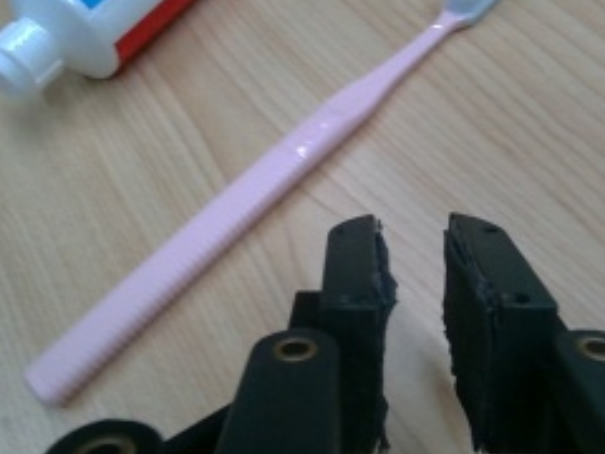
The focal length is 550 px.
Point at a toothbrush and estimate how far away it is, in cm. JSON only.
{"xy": [74, 359], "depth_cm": 13.1}
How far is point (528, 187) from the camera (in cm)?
14.8
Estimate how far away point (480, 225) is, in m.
0.097
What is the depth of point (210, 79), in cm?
17.7
